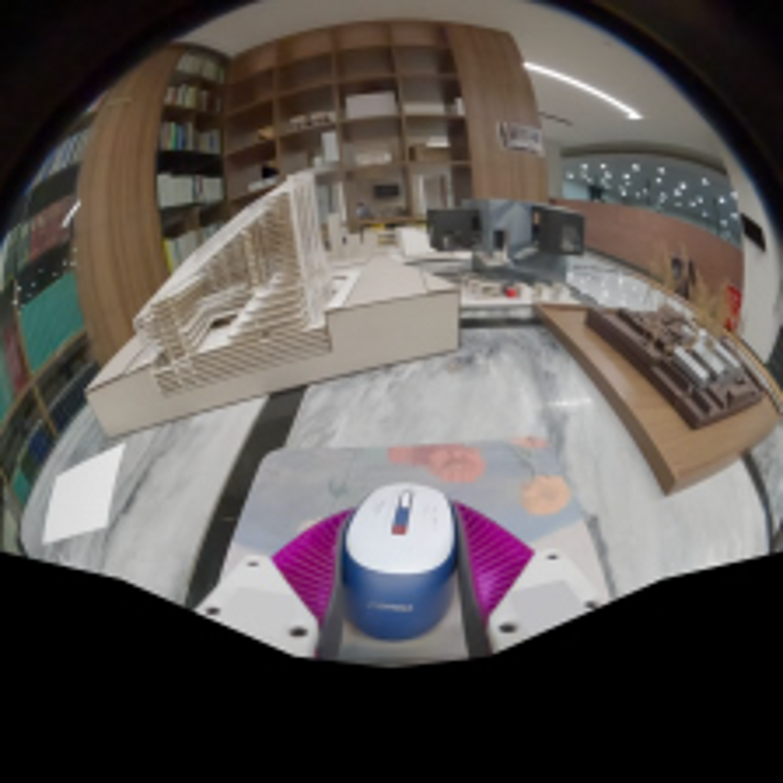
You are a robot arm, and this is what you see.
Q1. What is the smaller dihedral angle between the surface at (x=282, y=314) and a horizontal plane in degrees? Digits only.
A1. 83

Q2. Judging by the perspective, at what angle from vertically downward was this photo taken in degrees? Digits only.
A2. 56

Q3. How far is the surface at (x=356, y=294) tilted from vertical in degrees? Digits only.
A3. 85

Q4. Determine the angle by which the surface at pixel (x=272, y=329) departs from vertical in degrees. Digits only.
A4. 9

